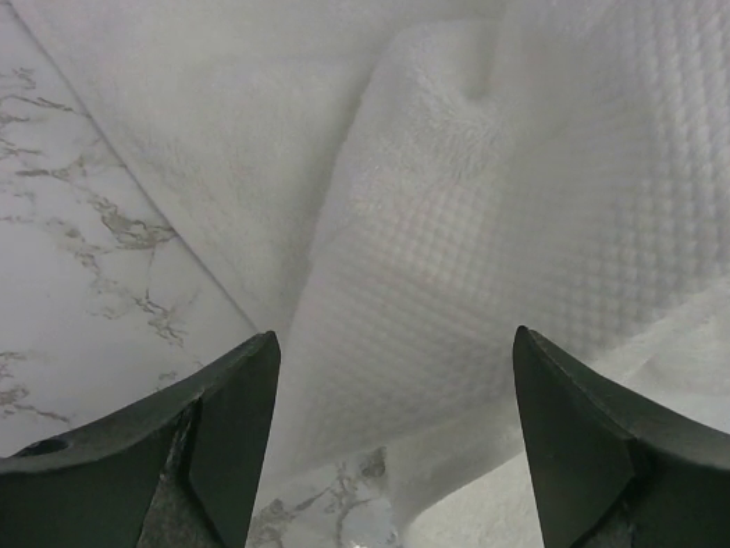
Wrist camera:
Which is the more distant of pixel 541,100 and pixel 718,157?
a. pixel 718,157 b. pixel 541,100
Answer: b. pixel 541,100
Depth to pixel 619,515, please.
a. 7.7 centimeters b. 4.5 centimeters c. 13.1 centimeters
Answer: a. 7.7 centimeters
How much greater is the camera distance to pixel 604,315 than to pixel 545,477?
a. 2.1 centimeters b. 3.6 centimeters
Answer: a. 2.1 centimeters
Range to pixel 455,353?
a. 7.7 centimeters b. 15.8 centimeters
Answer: b. 15.8 centimeters
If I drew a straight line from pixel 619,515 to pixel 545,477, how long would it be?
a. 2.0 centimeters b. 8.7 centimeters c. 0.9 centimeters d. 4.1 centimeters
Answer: d. 4.1 centimeters
